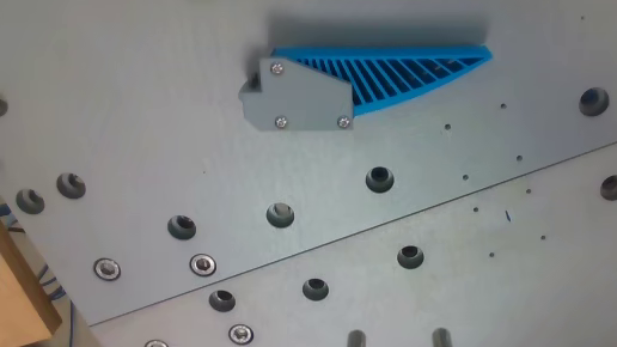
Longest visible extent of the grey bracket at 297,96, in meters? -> About 0.062 meters.
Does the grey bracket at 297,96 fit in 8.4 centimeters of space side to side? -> yes
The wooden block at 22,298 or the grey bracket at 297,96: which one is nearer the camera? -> The grey bracket sits closer.
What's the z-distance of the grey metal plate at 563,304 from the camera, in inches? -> Close to 20.4 inches.
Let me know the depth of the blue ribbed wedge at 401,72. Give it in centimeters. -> That's 41.4 centimeters.
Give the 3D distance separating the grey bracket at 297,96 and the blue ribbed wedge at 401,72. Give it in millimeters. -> They're about 61 millimeters apart.
